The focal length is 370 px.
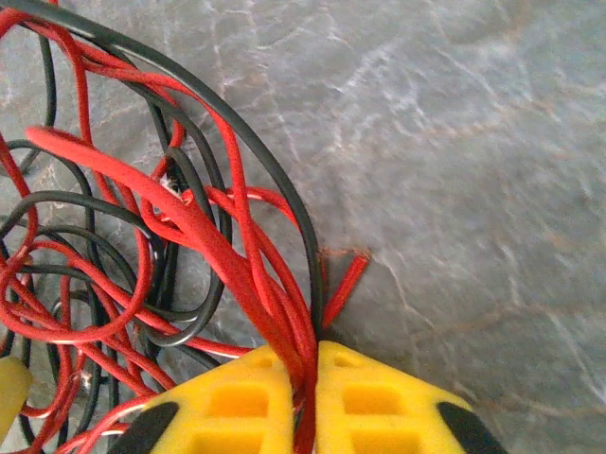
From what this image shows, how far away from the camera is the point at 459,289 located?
3.18 inches

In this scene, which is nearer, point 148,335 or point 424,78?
point 424,78

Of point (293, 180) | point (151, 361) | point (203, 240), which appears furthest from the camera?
point (151, 361)

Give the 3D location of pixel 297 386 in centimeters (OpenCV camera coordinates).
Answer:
(-0.2, 3.4, 7.8)

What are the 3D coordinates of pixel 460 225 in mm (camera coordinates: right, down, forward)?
(34, 0, 80)

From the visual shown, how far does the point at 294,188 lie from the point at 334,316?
1.34 inches

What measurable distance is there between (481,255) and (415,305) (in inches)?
0.73

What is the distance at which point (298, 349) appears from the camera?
84mm

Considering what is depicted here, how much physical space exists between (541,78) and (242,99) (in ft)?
0.248

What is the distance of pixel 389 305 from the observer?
8.9 centimetres

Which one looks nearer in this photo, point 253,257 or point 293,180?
point 253,257

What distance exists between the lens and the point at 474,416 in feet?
0.198

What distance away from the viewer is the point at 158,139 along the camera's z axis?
0.419 ft

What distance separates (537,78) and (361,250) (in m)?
0.052

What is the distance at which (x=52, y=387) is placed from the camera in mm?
165

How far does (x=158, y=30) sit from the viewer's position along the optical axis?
12.7 cm

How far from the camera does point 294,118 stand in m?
0.101

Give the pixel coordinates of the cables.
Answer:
[189,223]
